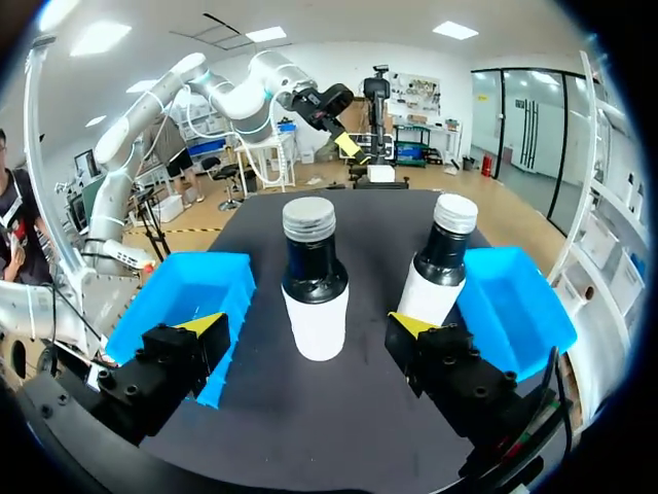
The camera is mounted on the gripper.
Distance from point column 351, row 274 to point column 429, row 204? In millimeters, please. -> 392 mm
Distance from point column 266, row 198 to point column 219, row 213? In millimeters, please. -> 1995 mm
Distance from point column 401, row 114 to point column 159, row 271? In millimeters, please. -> 4648 mm
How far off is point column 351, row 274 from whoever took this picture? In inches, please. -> 15.0 in
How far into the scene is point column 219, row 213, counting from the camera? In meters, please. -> 2.403 m
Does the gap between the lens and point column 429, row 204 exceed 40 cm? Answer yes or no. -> Yes
